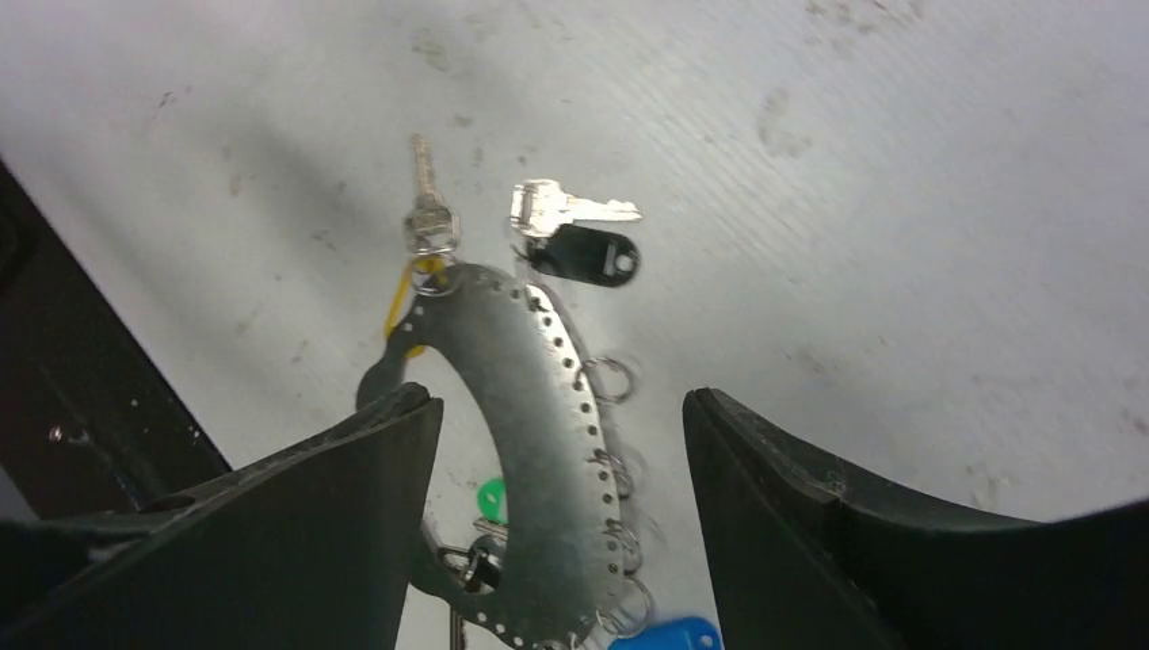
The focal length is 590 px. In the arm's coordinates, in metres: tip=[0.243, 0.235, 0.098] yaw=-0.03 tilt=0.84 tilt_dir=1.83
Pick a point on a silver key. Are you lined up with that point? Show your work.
Silver key: at (544, 209)
Where the gripper would land if it went straight down: (632, 350)
Error right in the picture ≈ -0.038 m
Error up in the picture ≈ 0.059 m
Picture right, in the arm's axes = (cos(yaw), sin(yaw)) = (cos(-0.03), sin(-0.03)) = (1.000, -0.030)
Picture up, in the arm's axes = (-sin(yaw), cos(yaw)) = (0.030, 1.000)
Move = error right × picture right + error up × picture up = -0.038 × (1.000, -0.030) + 0.059 × (0.030, 1.000) = (-0.036, 0.060) m
New position = tip + move = (0.243, 0.235) + (-0.036, 0.060) = (0.207, 0.295) m
Length of the move = √((-0.036)² + 0.060²) = 0.070 m
Lined up (within 0.02 m)? 0.070 ≥ 0.02, so no
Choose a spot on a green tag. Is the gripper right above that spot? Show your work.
Green tag: at (492, 490)
Where the gripper would land if it went straight down: (632, 350)
Error right in the picture ≈ -0.064 m
Error up in the picture ≈ -0.066 m
Picture right, in the arm's axes = (cos(yaw), sin(yaw)) = (cos(-0.03), sin(-0.03)) = (1.000, -0.030)
Picture up, in the arm's axes = (-sin(yaw), cos(yaw)) = (0.030, 1.000)
Move = error right × picture right + error up × picture up = -0.064 × (1.000, -0.030) + (-0.066) × (0.030, 1.000) = (-0.066, -0.064) m
New position = tip + move = (0.243, 0.235) + (-0.066, -0.064) = (0.177, 0.171) m
Length of the move = √((-0.066)² + (-0.064)²) = 0.092 m
Lined up (within 0.02 m)? 0.092 ≥ 0.02, so no
